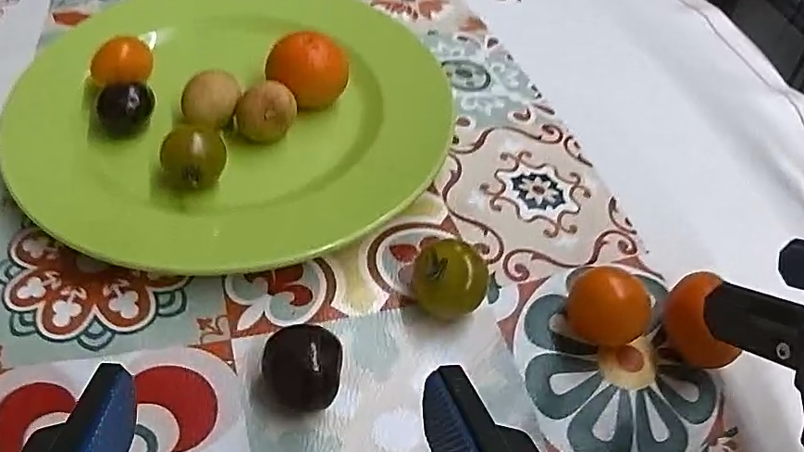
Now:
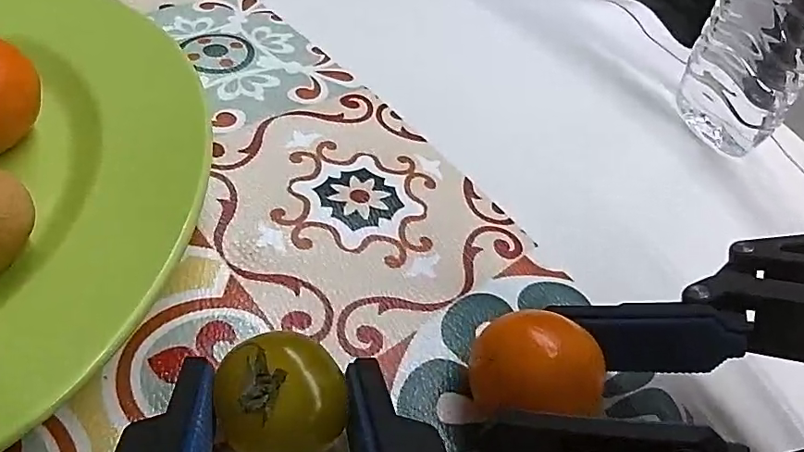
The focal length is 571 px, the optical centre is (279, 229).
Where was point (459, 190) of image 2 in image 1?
[605, 204]
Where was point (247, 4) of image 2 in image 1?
[491, 43]
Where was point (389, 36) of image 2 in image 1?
[588, 88]
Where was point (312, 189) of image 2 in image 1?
[509, 178]
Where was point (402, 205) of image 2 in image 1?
[565, 202]
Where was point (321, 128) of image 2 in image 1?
[524, 142]
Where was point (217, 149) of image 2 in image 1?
[455, 139]
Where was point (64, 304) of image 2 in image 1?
[351, 199]
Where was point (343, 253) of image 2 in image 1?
[519, 220]
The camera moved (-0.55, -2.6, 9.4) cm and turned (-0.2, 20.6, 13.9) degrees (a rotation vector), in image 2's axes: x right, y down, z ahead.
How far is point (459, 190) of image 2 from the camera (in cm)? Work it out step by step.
Match in image 1: (605, 204)
Lens distortion: too large to triangulate
Depth by eye ≈ 18.5 cm
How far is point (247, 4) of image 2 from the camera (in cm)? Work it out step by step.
Match in image 1: (491, 43)
Lens distortion: too large to triangulate
Depth by eye ≈ 25.3 cm
